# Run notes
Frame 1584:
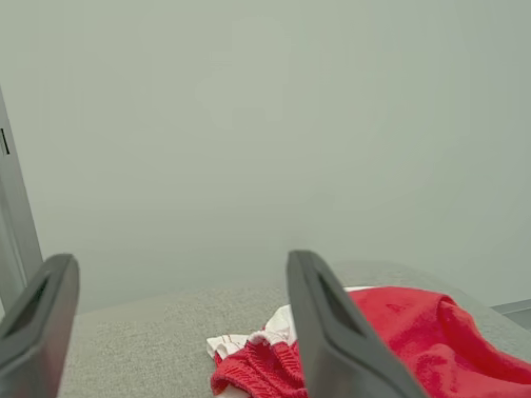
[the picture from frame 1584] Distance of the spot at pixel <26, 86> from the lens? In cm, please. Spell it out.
sixty-four centimetres
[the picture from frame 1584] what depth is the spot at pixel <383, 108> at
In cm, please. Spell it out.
eighty-one centimetres
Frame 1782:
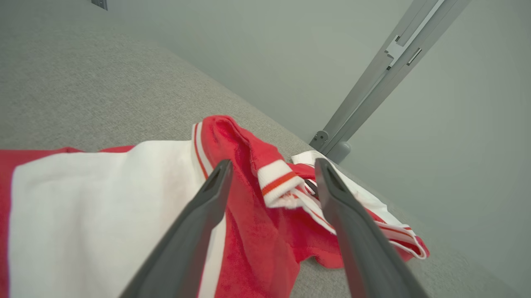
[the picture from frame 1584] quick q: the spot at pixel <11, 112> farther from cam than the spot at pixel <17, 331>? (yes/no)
yes
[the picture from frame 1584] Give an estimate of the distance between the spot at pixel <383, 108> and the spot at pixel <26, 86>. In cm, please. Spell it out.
fifty centimetres
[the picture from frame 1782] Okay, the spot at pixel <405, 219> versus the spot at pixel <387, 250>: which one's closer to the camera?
the spot at pixel <387, 250>
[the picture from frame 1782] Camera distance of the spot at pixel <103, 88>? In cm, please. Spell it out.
twenty-two centimetres
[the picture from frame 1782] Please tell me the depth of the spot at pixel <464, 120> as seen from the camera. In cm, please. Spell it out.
forty centimetres
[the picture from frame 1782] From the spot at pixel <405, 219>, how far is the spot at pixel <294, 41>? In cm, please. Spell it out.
forty-three centimetres
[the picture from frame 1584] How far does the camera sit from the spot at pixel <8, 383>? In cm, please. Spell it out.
seven centimetres
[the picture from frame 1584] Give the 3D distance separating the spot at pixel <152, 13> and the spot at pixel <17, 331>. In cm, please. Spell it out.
sixty-five centimetres
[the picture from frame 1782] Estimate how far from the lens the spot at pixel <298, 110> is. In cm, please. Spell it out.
fifty-seven centimetres
